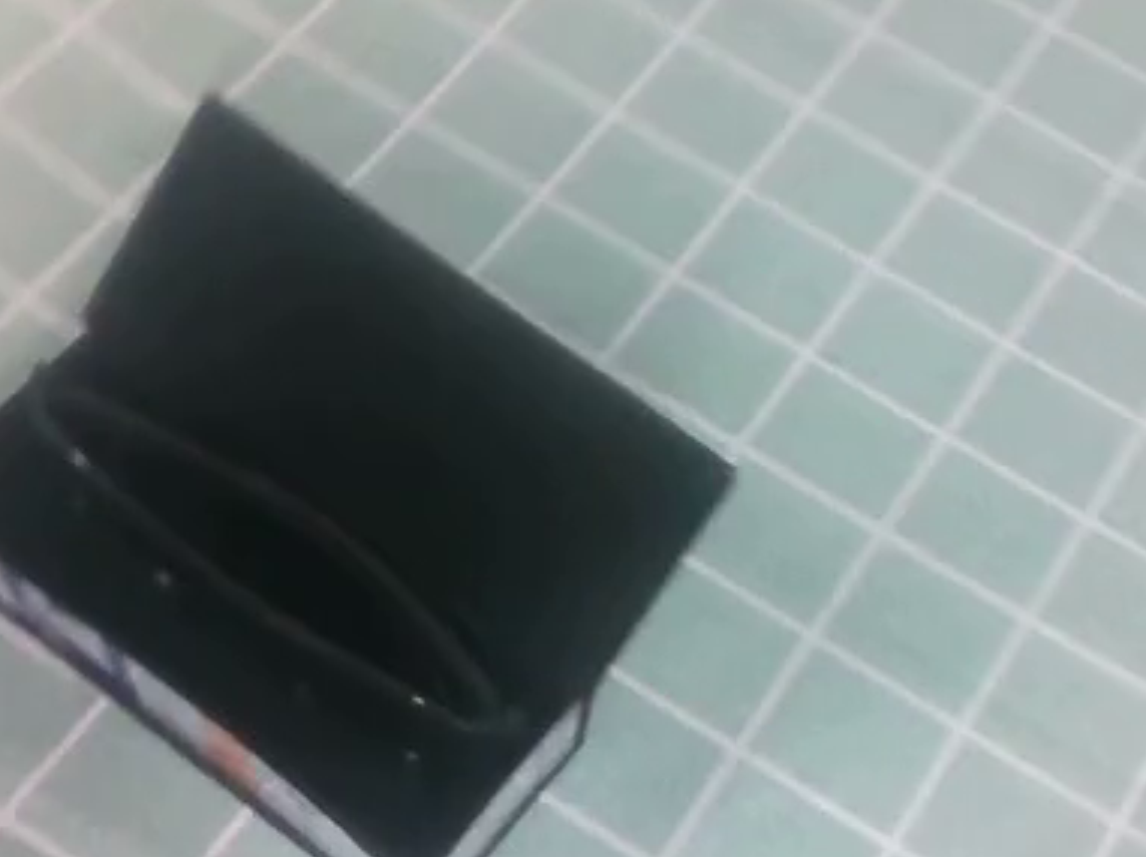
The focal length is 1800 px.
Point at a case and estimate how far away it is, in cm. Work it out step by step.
Pixel: (434, 434)
Edge pixels: (81, 324), (590, 713)
Span in the image = sqrt((590 - 81)^2 + (713 - 324)^2) = 641 px
Actual span: about 16.4 cm
Depth = focal length * actual span / span in the image = 1800 * 16.4 / 641 = 46.1 cm
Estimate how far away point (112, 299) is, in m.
0.46
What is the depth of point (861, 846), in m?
0.47
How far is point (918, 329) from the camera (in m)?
0.55
